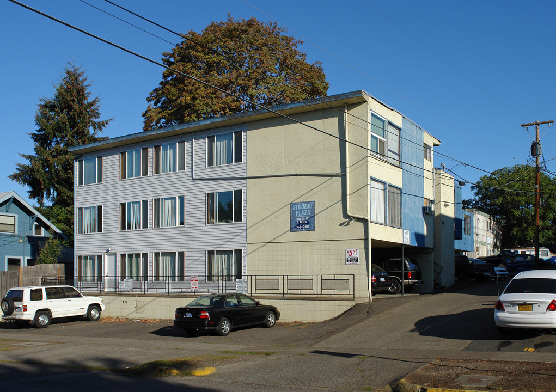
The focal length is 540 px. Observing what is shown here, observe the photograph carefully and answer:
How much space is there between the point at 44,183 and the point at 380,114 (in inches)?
1218

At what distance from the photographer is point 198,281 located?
87.4ft

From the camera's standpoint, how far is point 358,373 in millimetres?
10773

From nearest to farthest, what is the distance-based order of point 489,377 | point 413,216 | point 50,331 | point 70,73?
point 489,377 → point 50,331 → point 413,216 → point 70,73

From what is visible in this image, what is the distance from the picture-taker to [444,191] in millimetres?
29984

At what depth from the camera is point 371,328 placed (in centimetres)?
1769

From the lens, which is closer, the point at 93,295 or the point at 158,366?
the point at 158,366

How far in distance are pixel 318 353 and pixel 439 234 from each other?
17.6 m

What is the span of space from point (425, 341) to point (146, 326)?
12785mm

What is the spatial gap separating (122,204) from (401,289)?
16017mm

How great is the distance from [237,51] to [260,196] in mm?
15154

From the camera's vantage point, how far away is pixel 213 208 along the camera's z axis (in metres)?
26.9

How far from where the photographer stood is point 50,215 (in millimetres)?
45938

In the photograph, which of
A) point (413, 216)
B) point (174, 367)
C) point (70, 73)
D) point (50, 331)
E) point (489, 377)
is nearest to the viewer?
point (489, 377)

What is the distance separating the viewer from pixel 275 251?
80.7 feet

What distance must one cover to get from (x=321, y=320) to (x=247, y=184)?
7.70 m

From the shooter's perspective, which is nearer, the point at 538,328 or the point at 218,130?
the point at 538,328

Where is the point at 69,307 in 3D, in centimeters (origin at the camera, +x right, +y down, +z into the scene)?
(-954, 509, 2459)

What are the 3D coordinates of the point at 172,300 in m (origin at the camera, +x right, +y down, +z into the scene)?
(-4.98, 4.94, 25.34)

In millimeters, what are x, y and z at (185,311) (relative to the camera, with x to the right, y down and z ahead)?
(-3183, 3960, 18484)

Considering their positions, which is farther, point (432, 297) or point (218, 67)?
point (218, 67)

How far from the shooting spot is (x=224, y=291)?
84.5 ft

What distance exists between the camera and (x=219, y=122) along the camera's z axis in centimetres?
2645
